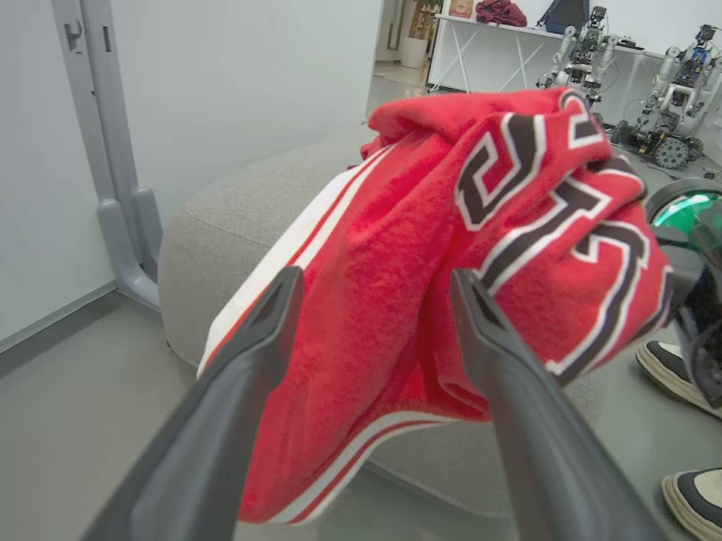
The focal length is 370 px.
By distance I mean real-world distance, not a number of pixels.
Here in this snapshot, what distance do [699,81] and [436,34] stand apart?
229.1 centimetres

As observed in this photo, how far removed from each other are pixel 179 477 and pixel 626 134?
3648 millimetres

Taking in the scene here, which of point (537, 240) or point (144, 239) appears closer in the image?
point (537, 240)

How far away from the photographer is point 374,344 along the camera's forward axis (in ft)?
0.378

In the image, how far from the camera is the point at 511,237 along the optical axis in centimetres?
10.2

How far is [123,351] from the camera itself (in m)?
0.654

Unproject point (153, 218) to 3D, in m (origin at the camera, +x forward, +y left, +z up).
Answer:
(0.703, 0.400, 0.101)

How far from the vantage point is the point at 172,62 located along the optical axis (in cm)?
63.2

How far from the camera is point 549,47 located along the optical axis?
3238 mm

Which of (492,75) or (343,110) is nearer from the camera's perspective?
(343,110)

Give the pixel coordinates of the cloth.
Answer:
[410, 249]

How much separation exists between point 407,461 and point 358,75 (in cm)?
121.8

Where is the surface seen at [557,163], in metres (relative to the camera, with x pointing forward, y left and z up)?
(0.101, -0.056, 0.030)

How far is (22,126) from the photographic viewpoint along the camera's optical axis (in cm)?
47.1

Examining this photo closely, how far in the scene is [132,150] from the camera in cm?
62.9

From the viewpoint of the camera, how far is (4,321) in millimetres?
538

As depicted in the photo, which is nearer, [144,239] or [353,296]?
[353,296]

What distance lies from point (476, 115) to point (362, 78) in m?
1.320
